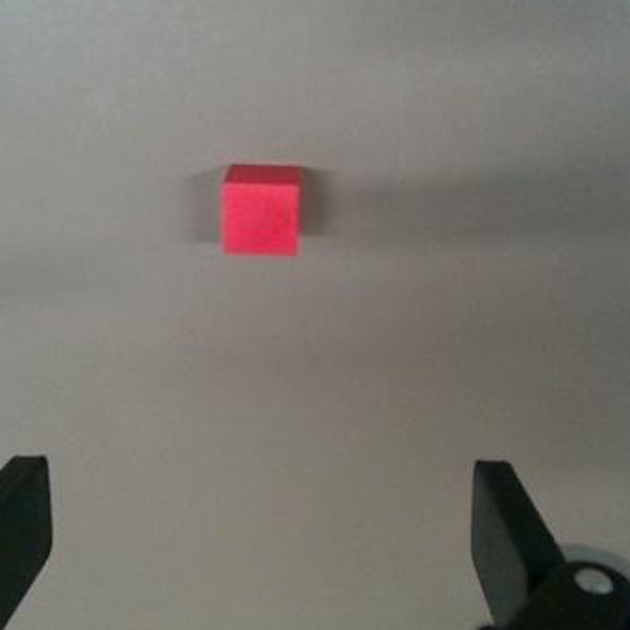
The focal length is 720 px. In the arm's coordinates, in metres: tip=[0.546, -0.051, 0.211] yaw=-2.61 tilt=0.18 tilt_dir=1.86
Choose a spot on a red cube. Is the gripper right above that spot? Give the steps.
Red cube: at (262, 193)
Spot straight below the gripper: (303, 256)
Error right in the picture ~ -0.017 m
Error up in the picture ~ 0.037 m
Picture right, in the arm's axes = (cos(yaw), sin(yaw)) = (cos(-2.61), sin(-2.61)) = (-0.862, -0.507)
Picture up, in the arm's axes = (-sin(yaw), cos(yaw)) = (0.507, -0.862)
Move = error right * picture right + error up * picture up = -0.017 * (-0.862, -0.507) + 0.037 * (0.507, -0.862) = (0.033, -0.023) m
Goal = tip + move = (0.546, -0.051) + (0.033, -0.023) = (0.579, -0.074) m
Distance to move = sqrt(0.033**2 + (-0.023)**2) = 0.040 m
Lined up (within 0.02 m)? 0.040 >= 0.02, so no
